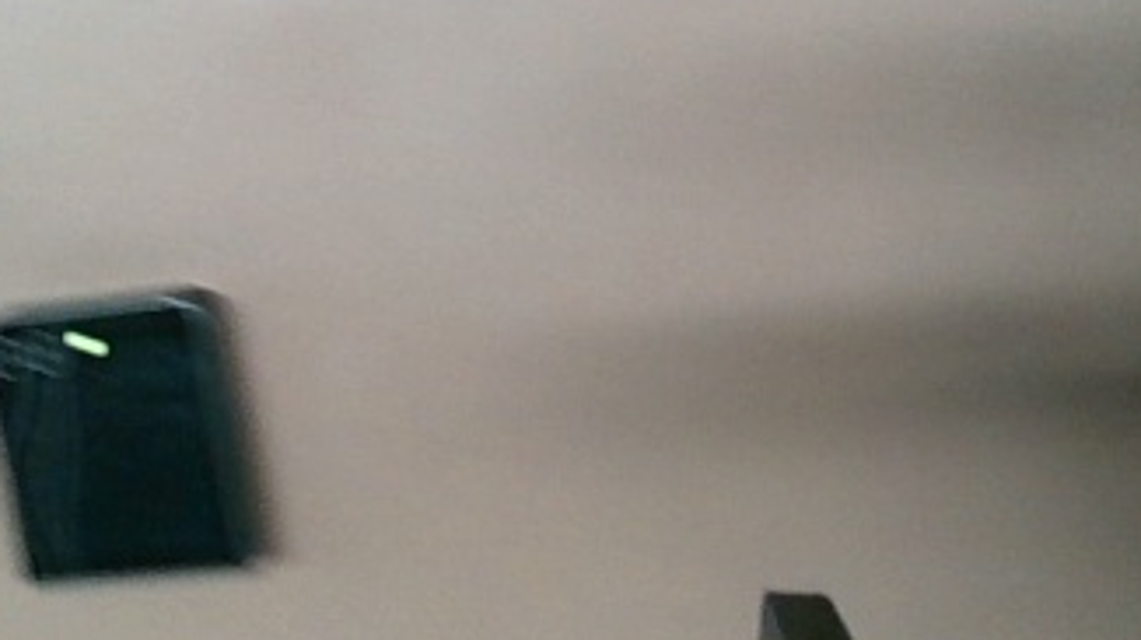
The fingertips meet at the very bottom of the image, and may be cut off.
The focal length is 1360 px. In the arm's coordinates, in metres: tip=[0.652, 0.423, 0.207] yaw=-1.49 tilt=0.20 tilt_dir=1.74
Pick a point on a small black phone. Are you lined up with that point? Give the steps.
Small black phone: pixel (124, 435)
Going straight down, the gripper lands at: (566, 254)
Offset right in the image ≈ -0.129 m
Offset up in the image ≈ -0.058 m
Image right, in the arm's axes = (cos(yaw), sin(yaw)) = (cos(-1.49), sin(-1.49)) = (0.081, -0.997)
Image up, in the arm's axes = (-sin(yaw), cos(yaw)) = (0.997, 0.081)
Move = offset right × image right + offset up × image up = -0.129 × (0.081, -0.997) + (-0.058) × (0.997, 0.081) = (-0.068, 0.124) m
Goal = tip + move = (0.652, 0.423) + (-0.068, 0.124) = (0.584, 0.547) m
Length of the move = √((-0.068)² + 0.124²) = 0.141 m
Lined up (within 0.02 m)? 0.141 ≥ 0.02, so no
